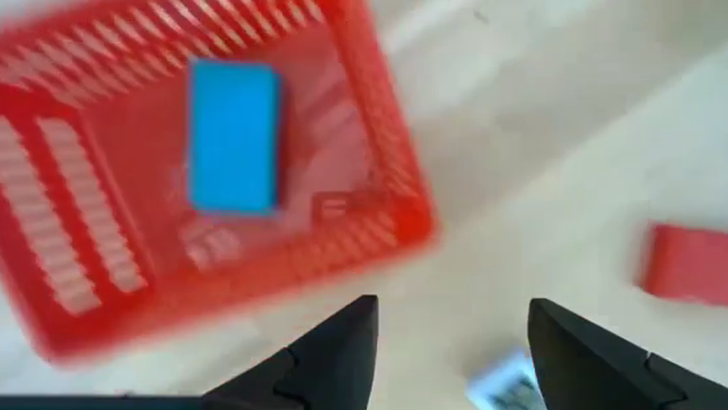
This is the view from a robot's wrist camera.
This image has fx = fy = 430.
1. If the camera image were flipped horizontally, on which side of the blue block at (234, 87) would the small red block at (716, 268) appear, right or left?
left
2. If you nudge a selection box from the small red block at (716, 268) to the blue block at (234, 87) on this image using arrow keys, do you press right or left?
left
